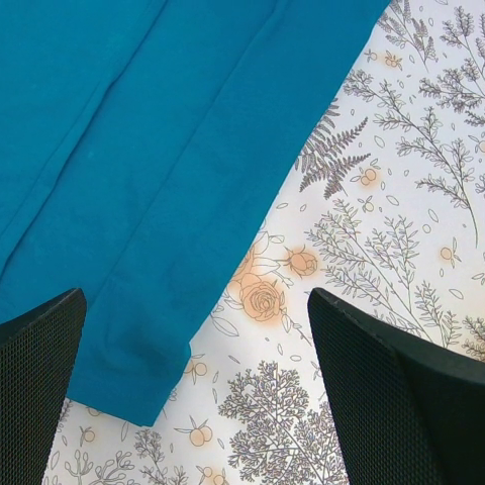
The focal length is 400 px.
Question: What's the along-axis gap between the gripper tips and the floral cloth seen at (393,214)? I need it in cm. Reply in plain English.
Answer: Around 12.1 cm forward.

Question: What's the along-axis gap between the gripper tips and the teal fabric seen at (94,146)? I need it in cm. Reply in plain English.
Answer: Around 15.1 cm forward.

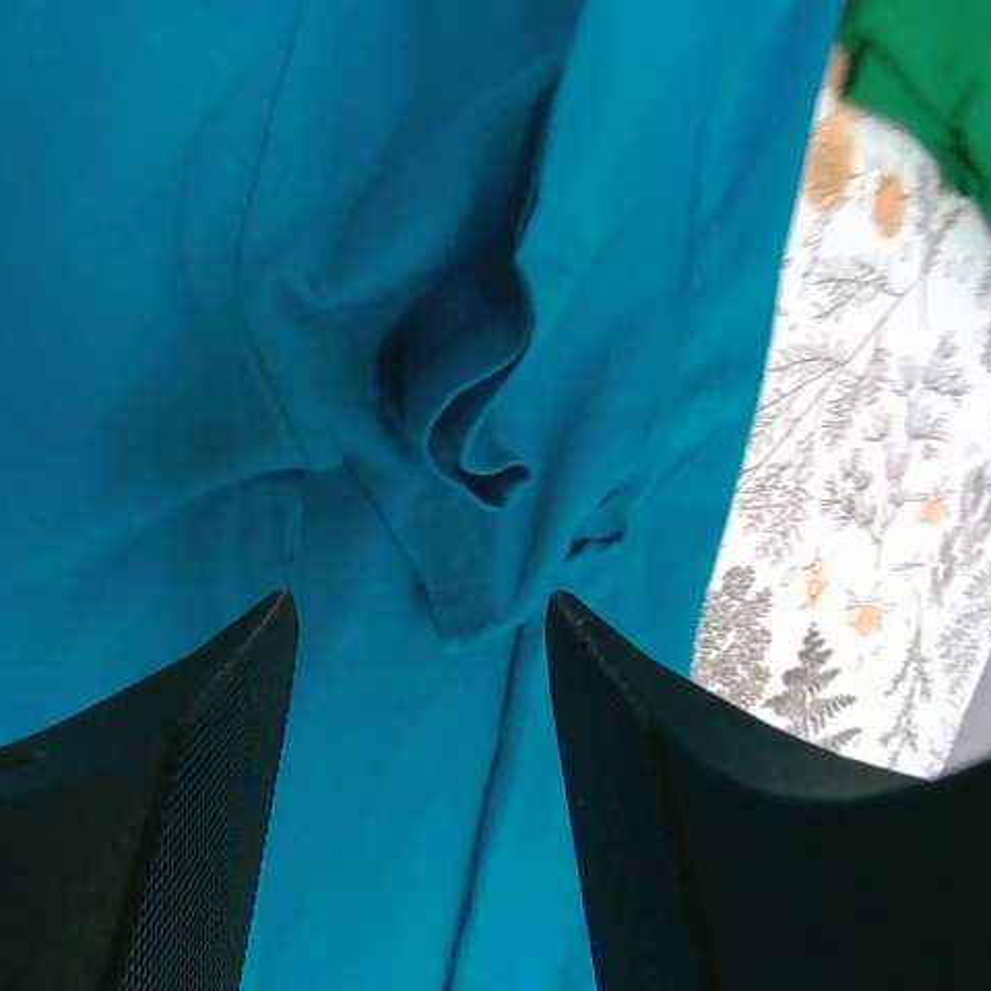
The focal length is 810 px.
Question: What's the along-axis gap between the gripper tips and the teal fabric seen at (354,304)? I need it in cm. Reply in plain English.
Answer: Around 7.7 cm forward.

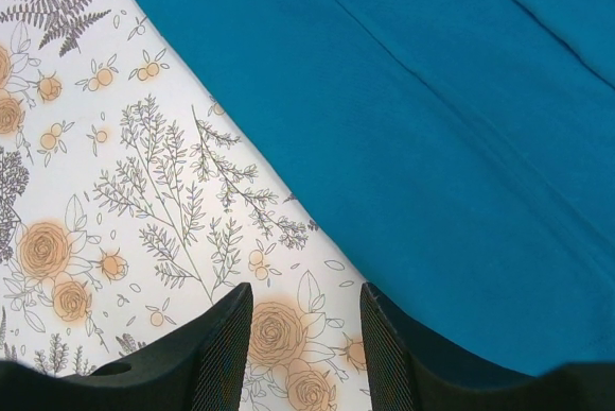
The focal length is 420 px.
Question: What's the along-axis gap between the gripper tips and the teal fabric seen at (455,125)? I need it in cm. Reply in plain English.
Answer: Around 12.9 cm forward.

